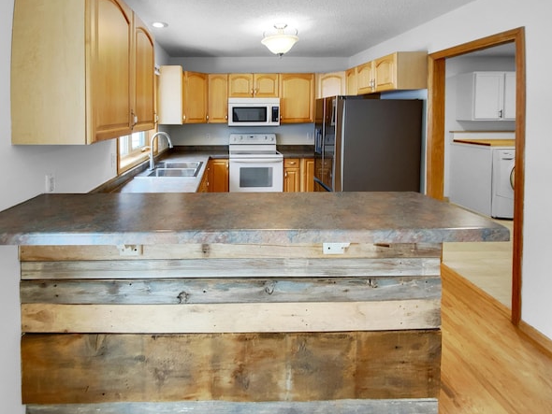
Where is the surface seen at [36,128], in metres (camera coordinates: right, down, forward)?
(-0.82, -0.27, 1.67)

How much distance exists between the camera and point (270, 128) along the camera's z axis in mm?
6784

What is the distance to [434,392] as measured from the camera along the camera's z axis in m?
1.76

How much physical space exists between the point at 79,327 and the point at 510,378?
2.11 m

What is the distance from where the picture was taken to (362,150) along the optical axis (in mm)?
4658

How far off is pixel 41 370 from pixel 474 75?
661 centimetres

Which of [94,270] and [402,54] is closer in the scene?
[94,270]

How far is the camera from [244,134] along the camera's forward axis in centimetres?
670

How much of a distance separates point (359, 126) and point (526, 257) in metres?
2.13

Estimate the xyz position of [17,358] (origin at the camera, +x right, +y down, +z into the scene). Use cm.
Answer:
(-88, 52, 166)

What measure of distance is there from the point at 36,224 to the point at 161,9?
9.92ft

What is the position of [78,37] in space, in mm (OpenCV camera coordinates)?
(-682, -584, 1672)

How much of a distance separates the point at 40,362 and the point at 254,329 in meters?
0.75

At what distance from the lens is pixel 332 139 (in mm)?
4946

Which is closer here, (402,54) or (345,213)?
(345,213)

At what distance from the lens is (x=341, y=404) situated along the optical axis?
175 centimetres

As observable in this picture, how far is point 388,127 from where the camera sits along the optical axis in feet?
15.1

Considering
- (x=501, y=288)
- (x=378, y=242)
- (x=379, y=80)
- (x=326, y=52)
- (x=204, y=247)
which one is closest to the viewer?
(x=378, y=242)

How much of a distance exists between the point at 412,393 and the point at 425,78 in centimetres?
331

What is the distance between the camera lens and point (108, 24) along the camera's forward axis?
6.42 ft

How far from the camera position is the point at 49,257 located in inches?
64.4

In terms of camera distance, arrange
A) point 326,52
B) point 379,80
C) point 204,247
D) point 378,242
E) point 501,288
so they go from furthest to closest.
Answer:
point 326,52 > point 379,80 > point 501,288 > point 204,247 > point 378,242
